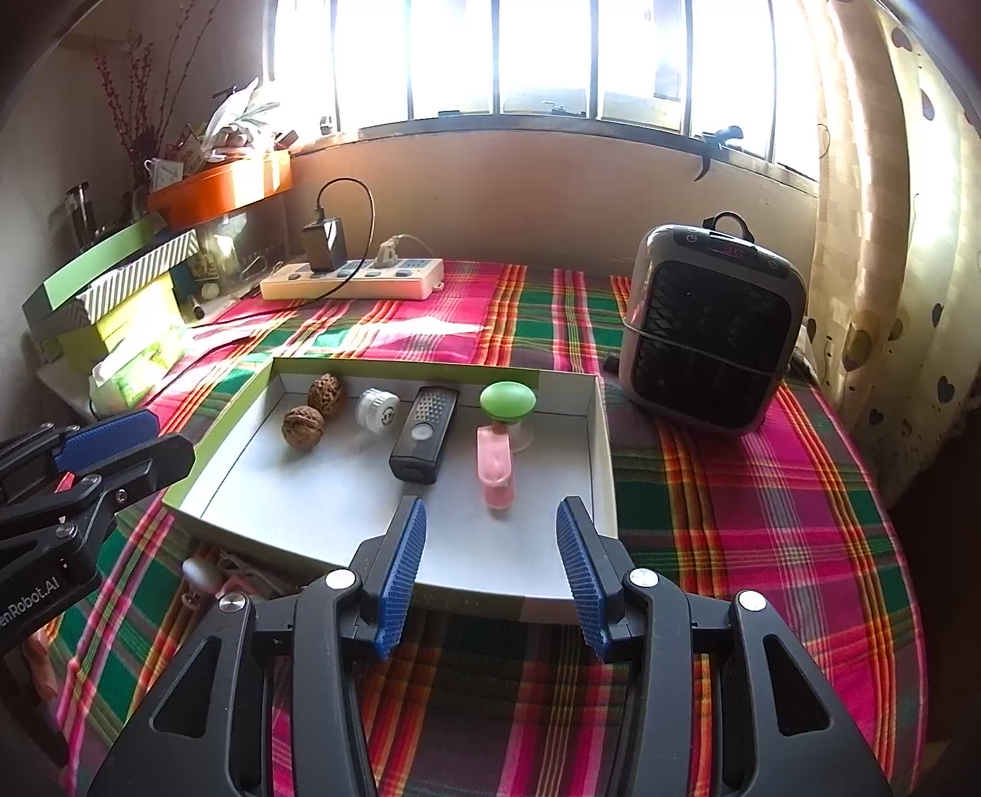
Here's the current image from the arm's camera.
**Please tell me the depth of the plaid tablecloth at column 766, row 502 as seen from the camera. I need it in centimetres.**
approx. 19.1 cm

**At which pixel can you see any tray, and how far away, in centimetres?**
column 603, row 454, 19.1 cm

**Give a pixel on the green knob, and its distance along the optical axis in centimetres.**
column 507, row 398, 21.8 cm

